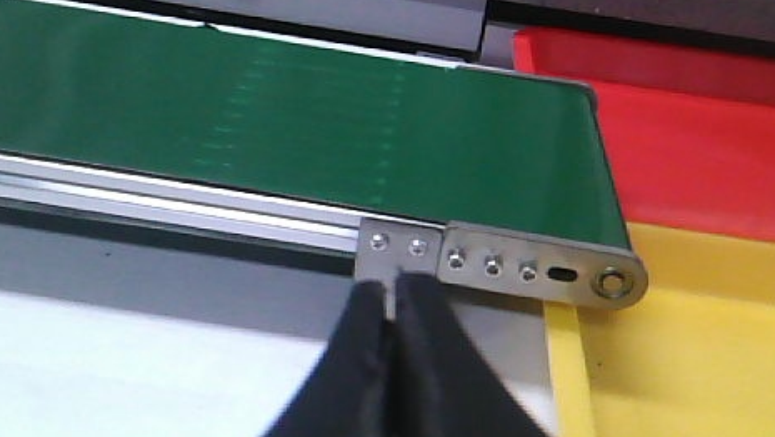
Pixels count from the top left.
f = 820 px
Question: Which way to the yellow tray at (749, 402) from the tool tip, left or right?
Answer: right

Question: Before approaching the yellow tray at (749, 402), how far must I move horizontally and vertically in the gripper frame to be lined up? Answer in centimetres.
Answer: 14.9 cm right / 16.4 cm down

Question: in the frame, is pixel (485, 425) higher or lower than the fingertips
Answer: lower

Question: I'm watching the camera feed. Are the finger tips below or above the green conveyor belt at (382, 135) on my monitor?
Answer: below

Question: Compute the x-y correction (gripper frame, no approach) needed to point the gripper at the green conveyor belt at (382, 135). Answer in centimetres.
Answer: 0.7 cm left / 7.0 cm down

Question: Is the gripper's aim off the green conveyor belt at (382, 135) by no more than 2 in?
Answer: no

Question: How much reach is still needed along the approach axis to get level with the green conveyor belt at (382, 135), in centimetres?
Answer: around 25.4 cm

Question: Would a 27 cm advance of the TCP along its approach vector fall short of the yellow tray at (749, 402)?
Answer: no

